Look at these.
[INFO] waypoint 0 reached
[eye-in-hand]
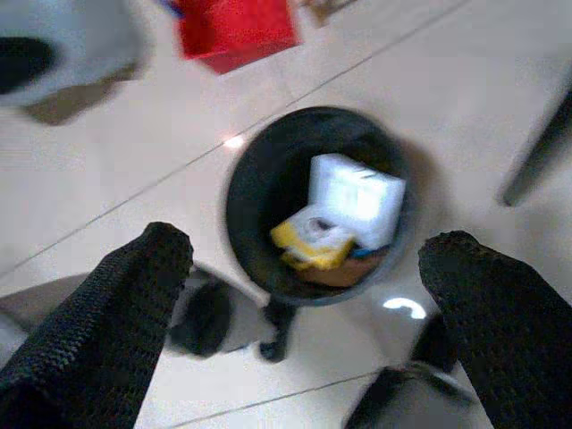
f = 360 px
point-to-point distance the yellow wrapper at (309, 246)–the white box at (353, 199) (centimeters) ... 10.2
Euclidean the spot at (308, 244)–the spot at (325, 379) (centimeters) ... 27.3
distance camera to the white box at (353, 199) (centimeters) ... 52.9
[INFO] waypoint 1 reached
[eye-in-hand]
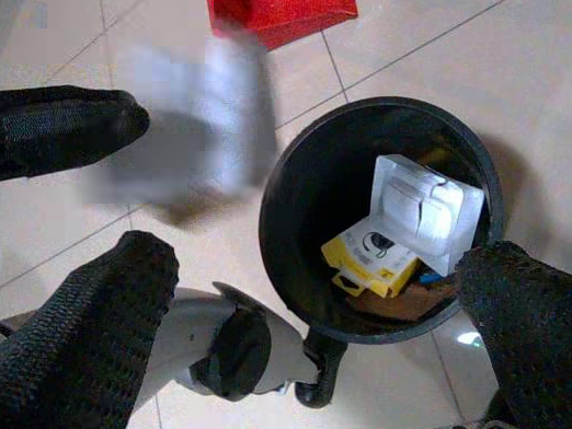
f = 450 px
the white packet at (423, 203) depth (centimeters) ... 52.4
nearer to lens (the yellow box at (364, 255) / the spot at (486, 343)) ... spot at (486, 343)
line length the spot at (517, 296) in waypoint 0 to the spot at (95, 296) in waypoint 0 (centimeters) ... 7.8
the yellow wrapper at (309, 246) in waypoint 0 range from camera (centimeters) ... 56.2
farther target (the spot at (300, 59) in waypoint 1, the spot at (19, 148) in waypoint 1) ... spot at (300, 59) in waypoint 1
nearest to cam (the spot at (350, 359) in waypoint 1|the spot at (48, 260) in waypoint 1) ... spot at (350, 359) in waypoint 1
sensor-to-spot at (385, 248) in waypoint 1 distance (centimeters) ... 57.4
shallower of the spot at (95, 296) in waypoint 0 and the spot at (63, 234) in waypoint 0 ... spot at (95, 296) in waypoint 0
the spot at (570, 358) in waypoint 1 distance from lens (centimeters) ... 6.6
